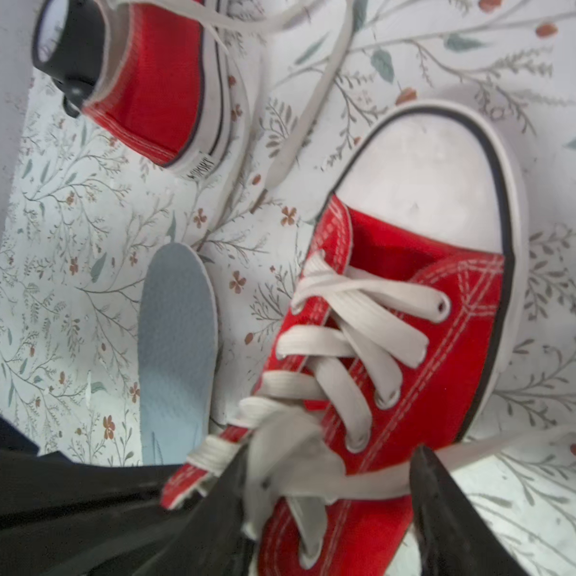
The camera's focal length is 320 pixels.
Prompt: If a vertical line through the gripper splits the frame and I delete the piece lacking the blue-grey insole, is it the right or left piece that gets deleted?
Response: Right

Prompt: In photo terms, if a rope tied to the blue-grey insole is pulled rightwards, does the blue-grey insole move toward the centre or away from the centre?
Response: Toward the centre

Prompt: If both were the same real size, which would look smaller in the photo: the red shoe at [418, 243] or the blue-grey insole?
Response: The blue-grey insole

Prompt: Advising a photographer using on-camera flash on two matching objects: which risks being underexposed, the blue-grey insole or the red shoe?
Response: The blue-grey insole

